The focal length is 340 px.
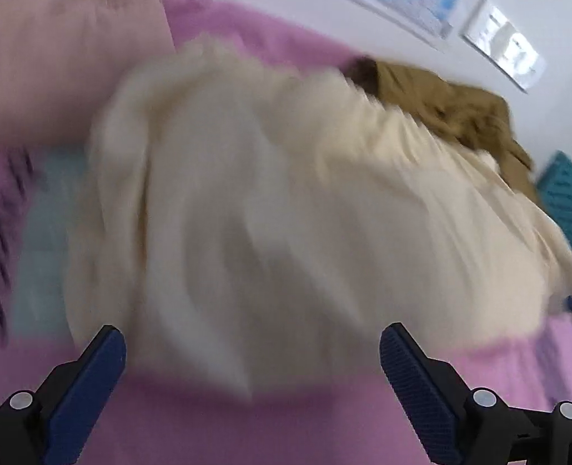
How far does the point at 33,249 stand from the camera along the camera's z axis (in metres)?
0.147

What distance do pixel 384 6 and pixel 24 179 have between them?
17.95 inches

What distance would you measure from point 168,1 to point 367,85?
0.273 meters

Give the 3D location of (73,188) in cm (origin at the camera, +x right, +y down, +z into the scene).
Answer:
(-13.0, -2.8, 17.9)

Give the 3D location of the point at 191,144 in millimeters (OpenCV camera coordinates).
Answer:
(-48, -45, 165)

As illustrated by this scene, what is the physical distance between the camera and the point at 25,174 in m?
0.166

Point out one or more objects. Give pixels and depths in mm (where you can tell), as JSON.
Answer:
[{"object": "large cream garment", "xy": [280, 222]}, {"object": "olive-brown garment", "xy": [445, 105], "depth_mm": 445}, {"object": "teal crate", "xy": [568, 194]}]

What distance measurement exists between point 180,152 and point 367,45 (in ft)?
1.275

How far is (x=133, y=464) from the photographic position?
0.114m

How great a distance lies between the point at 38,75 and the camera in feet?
0.555

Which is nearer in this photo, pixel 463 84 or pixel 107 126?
pixel 107 126

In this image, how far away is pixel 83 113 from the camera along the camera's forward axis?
0.193 meters

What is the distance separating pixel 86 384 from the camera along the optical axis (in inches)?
2.84

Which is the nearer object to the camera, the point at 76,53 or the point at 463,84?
the point at 76,53

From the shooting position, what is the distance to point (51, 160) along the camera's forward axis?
0.181 metres

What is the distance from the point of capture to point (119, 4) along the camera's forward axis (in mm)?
245

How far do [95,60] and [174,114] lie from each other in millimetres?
94

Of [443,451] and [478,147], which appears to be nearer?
[443,451]
